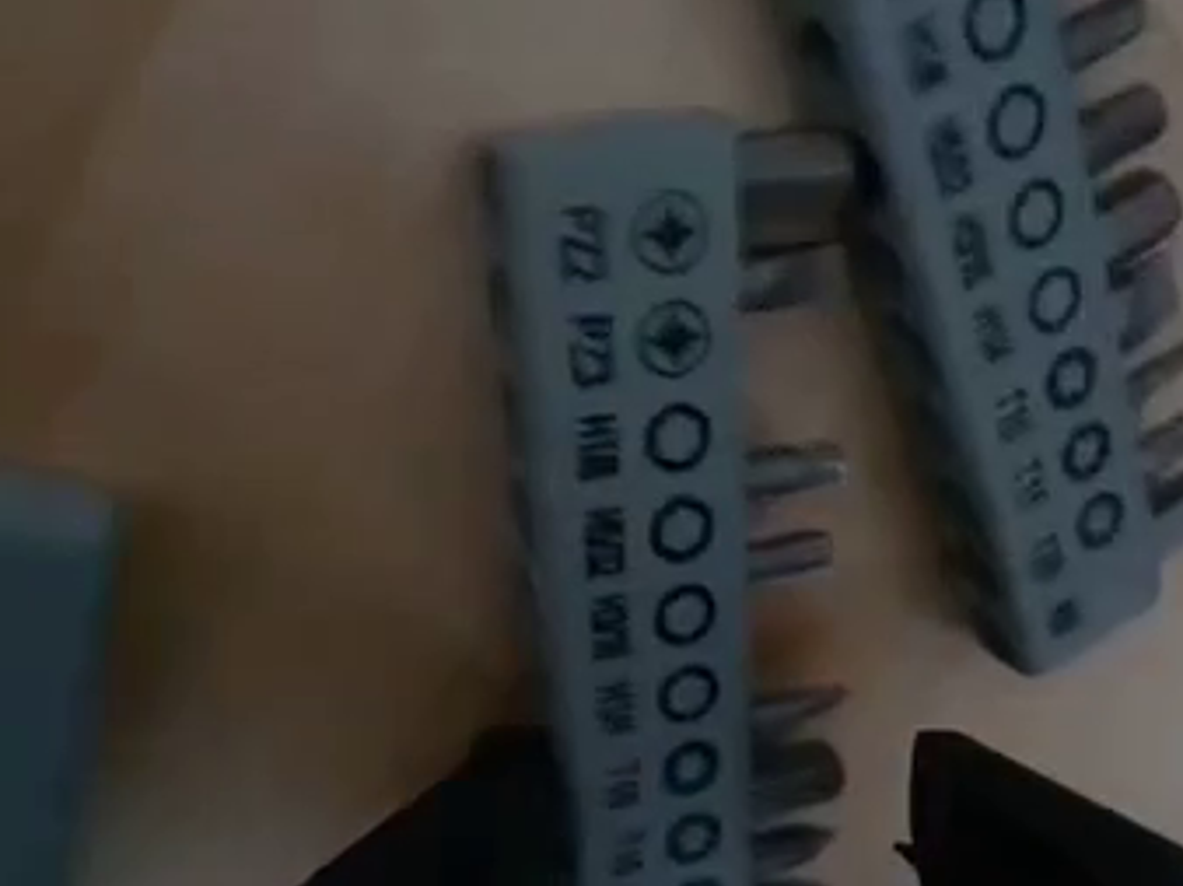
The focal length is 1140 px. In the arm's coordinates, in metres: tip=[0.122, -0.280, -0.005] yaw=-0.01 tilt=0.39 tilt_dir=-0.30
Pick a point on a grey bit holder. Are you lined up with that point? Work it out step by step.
Grey bit holder: pixel (652, 607)
Going straight down, the gripper lands at: (721, 778)
Gap right in the image ≈ -0.008 m
Gap up in the image ≈ 0.022 m
Image right, in the arm's axes = (cos(yaw), sin(yaw)) = (cos(-0.01), sin(-0.01)) = (1.000, -0.010)
Image up, in the arm's axes = (-sin(yaw), cos(yaw)) = (0.010, 1.000)
Move = gap right * image right + gap up * image up = -0.008 * (1.000, -0.010) + 0.022 * (0.010, 1.000) = (-0.008, 0.022) m
New position = tip + move = (0.122, -0.280) + (-0.008, 0.022) = (0.114, -0.258) m
Length of the move = sqrt((-0.008)^2 + 0.022^2) = 0.023 m
Lined up (within 0.02 m)? 0.023 >= 0.02, so no
